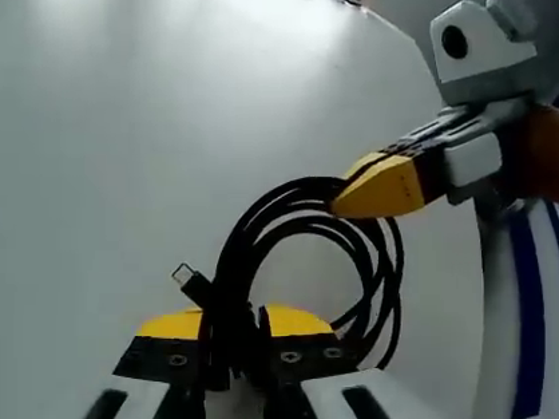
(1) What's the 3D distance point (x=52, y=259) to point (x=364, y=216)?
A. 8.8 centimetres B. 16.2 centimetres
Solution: B
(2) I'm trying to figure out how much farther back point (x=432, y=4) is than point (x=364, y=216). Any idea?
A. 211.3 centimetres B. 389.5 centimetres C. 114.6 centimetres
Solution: C
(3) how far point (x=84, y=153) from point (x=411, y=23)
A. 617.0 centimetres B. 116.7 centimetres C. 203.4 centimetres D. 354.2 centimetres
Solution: C
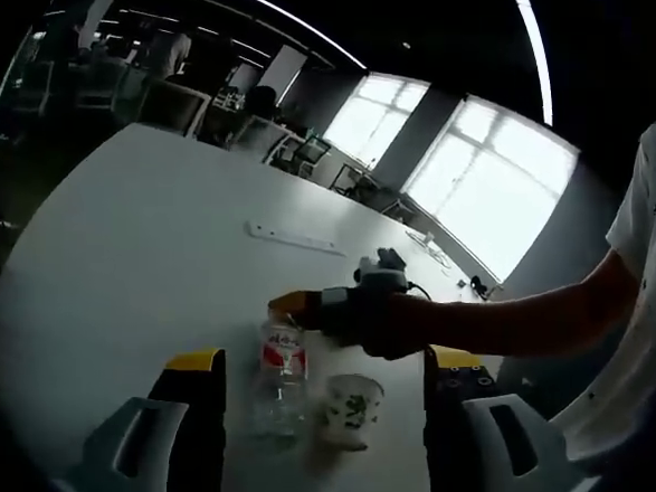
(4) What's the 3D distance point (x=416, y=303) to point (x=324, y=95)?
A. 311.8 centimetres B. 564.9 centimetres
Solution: B
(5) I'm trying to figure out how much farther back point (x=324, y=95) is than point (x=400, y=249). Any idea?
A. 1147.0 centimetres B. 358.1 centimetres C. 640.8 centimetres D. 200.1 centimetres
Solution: B
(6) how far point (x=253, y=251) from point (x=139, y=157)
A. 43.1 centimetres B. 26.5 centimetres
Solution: A
